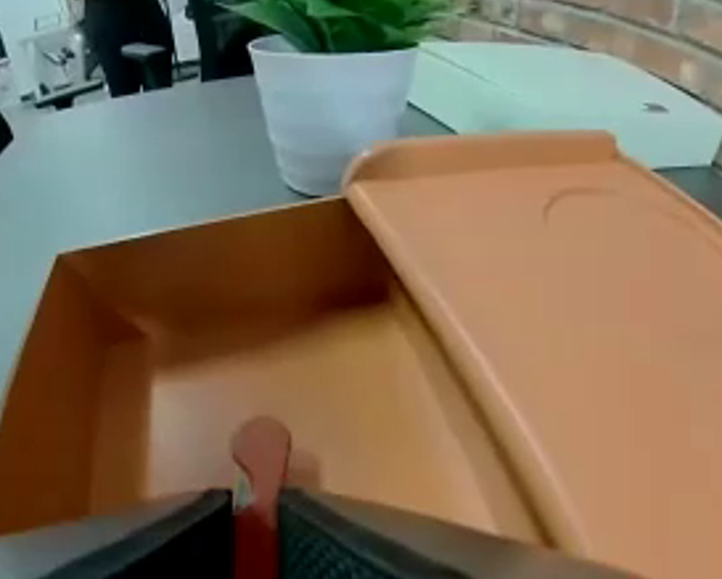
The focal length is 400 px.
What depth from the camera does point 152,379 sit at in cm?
15.1

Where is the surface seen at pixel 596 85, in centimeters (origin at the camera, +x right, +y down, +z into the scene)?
(24.6, -19.9, 37.4)

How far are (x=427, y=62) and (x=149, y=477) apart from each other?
444mm

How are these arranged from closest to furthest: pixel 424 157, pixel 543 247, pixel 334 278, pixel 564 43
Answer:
pixel 543 247, pixel 424 157, pixel 334 278, pixel 564 43

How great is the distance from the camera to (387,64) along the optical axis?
0.703 ft

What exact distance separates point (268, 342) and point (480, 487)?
103 millimetres

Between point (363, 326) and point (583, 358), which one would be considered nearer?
point (583, 358)

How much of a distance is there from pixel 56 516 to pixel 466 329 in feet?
0.437

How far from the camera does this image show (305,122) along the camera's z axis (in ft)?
0.780

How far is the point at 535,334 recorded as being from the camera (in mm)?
104

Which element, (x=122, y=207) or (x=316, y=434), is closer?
(x=316, y=434)

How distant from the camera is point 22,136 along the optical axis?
38.8cm

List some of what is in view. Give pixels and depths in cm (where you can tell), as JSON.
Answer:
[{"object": "lid", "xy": [643, 376]}, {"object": "orange box", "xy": [14, 403], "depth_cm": 8.3}]

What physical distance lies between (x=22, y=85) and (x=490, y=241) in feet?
16.542

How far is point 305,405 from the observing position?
0.154 m

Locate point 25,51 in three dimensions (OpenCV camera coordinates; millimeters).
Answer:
(-3284, -2567, 2779)

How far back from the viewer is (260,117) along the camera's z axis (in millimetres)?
408

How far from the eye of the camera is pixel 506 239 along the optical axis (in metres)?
0.133
